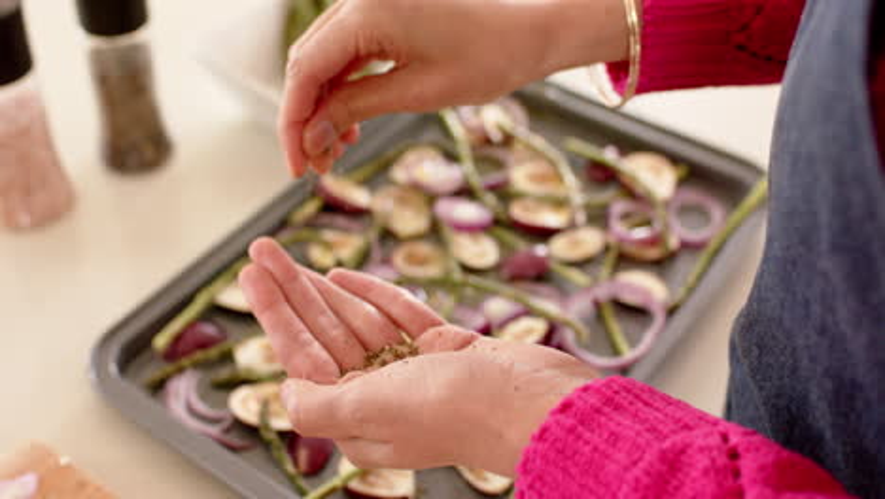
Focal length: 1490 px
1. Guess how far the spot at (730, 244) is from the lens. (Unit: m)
1.032
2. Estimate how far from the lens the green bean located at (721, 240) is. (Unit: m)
1.044
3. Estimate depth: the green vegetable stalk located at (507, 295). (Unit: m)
1.008
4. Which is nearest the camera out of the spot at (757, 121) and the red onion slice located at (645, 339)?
red onion slice located at (645, 339)
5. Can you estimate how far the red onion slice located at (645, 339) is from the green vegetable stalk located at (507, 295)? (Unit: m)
0.097
